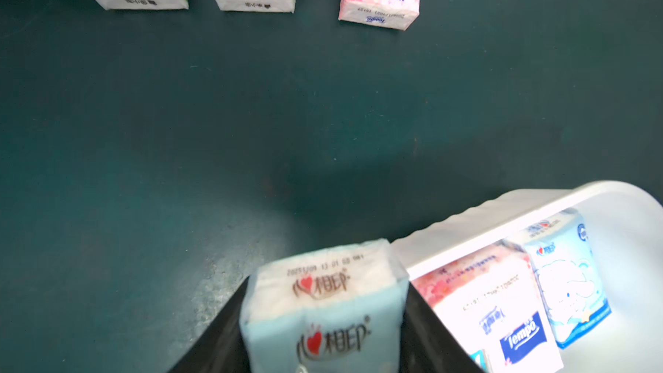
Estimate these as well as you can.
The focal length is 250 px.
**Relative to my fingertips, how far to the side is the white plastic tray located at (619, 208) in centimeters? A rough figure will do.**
right 18

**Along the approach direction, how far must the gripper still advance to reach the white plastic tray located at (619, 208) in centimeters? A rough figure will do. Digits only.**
6

